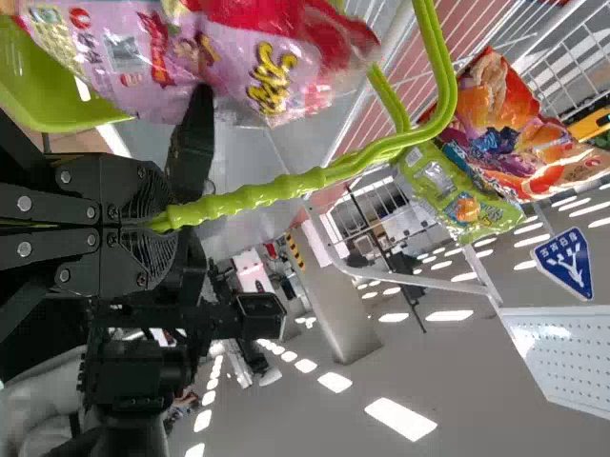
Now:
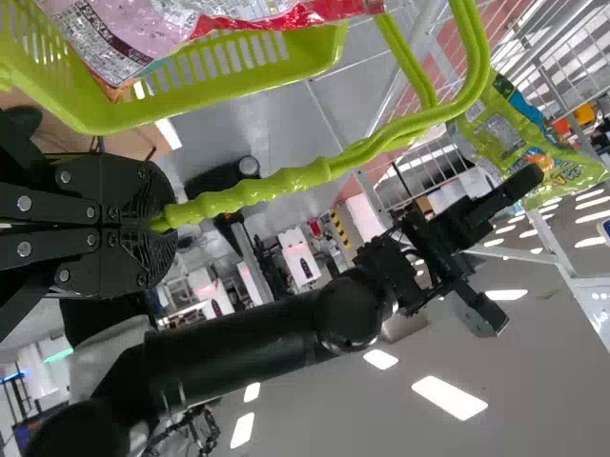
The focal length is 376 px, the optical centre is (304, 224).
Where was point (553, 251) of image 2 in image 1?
[484, 283]
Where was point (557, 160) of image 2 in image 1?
[482, 204]
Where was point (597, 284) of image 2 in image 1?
[519, 313]
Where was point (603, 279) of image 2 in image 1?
[524, 309]
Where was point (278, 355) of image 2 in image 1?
moved
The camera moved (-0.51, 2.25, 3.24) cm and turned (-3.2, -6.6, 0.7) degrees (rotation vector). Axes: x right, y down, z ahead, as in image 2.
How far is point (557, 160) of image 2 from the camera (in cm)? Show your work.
Same point in image 1: (482, 204)
Lens distortion: small
With the camera's turn undone = (482, 204) rotated by (3.2, 6.6, -0.7) degrees = (539, 178)
Disparity in x = 539 - 557 = -18 px
Pixels from centre = 539 - 304 = 235 px
Depth = (focal length * move right - pixels from centre * move ahead) / disparity = (376 * (-0.51) - 235 * 3.24) / (-18) = (-191.76 - 761.4) / (-18) = -953.16 / (-18) = 53.0 cm
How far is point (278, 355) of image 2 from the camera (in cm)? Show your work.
Same point in image 1: it moved, so can't triangulate
Estimated depth ~ 35.4 cm
